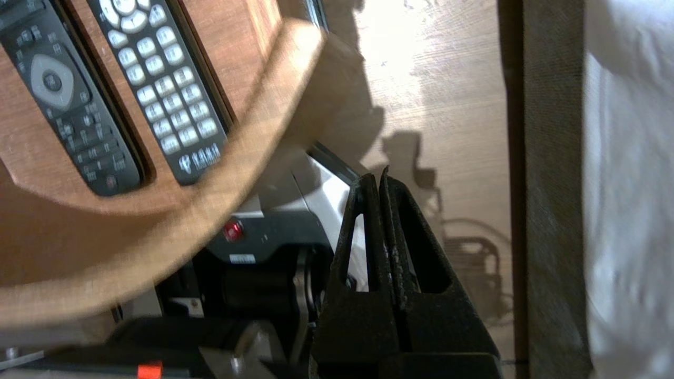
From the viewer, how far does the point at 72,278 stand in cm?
16.1

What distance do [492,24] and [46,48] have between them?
0.594 meters

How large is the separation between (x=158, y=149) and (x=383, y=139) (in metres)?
0.501

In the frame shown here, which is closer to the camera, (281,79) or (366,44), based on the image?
(281,79)

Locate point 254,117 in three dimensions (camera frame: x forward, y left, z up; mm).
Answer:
(110, 28, 24)

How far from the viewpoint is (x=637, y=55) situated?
9.49 inches

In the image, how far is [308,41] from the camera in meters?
0.098

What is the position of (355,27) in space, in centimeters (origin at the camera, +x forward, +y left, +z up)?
(60.8, -2.6, 29.6)

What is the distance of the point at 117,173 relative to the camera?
229mm

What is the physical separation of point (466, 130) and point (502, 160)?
0.094 metres

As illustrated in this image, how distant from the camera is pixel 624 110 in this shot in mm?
277

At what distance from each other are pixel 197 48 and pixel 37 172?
0.188m

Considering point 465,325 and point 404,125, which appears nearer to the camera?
point 465,325

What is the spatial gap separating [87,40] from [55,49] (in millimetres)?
18

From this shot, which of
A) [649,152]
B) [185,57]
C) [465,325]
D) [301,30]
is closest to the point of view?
[465,325]

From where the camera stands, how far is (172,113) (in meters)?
0.203

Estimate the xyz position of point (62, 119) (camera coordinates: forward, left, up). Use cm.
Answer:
(21.9, 18.3, 4.7)

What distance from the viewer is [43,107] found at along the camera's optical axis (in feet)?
0.714

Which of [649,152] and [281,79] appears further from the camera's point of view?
[649,152]

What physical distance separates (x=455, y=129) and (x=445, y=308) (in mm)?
616

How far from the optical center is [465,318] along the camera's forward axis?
0.238 ft

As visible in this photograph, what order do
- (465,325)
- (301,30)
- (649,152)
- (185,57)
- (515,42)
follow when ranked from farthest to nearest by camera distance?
(515,42) → (649,152) → (185,57) → (301,30) → (465,325)

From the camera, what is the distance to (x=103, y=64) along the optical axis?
0.701 ft
